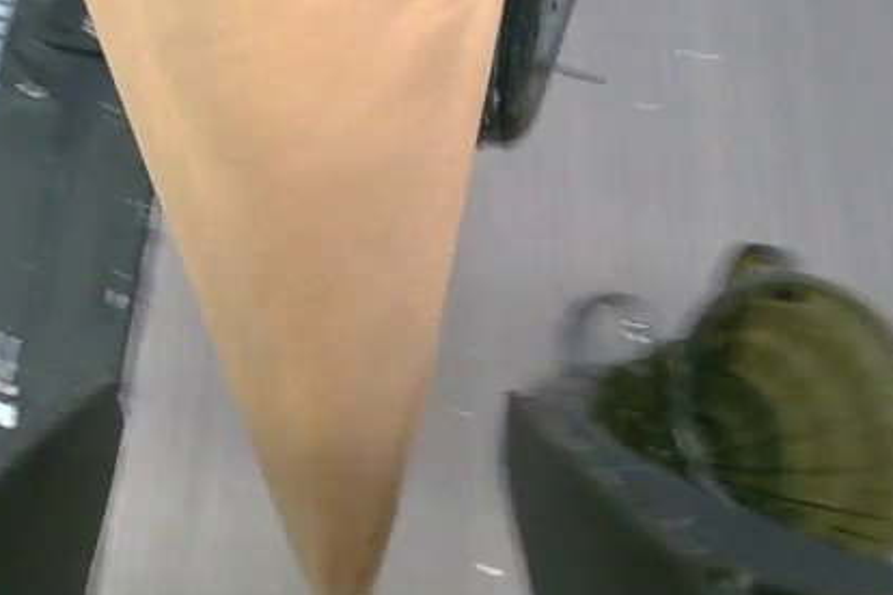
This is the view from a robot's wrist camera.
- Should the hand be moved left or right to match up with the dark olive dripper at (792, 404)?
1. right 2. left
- 1.
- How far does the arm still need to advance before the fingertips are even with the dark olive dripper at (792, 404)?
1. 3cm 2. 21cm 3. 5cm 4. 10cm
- 4.
